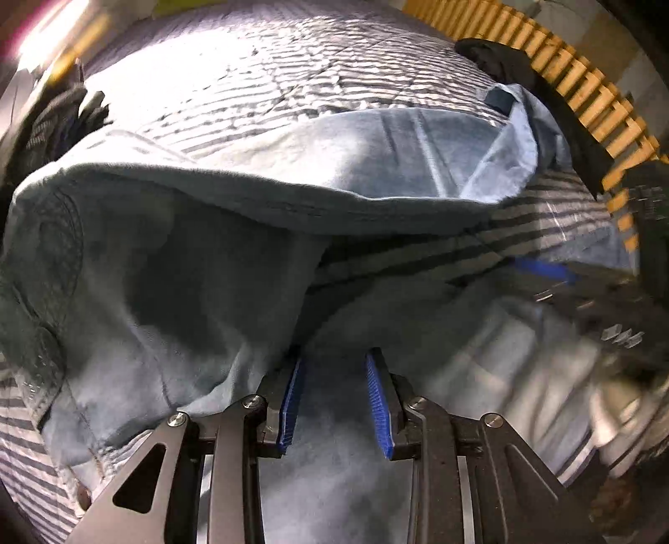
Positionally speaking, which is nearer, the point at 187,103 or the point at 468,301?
the point at 468,301

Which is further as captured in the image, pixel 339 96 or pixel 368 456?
pixel 339 96

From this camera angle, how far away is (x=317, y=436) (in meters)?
0.11

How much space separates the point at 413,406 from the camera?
77 mm

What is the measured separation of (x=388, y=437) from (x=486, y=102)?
51.1 centimetres

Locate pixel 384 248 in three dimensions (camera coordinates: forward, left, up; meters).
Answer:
(0.167, -0.031, 0.023)

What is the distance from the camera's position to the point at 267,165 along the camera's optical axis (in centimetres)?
16.8

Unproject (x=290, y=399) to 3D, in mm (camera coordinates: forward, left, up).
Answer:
(84, 16, -40)

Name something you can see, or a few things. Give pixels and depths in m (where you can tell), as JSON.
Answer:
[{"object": "large light-blue denim garment", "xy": [167, 272], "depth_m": 0.115}, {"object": "striped bed cover", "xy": [272, 75], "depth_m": 0.262}, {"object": "wooden slatted board", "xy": [586, 84]}]

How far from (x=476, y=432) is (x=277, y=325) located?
95 millimetres

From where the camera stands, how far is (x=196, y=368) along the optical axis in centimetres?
11.3

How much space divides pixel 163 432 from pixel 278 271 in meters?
0.09

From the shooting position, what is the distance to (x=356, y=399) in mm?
125

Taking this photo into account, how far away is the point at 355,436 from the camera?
0.12 m

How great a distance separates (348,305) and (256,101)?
0.856 ft

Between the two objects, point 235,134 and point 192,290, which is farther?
point 235,134

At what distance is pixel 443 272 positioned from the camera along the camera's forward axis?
0.557ft

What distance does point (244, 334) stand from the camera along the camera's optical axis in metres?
0.12
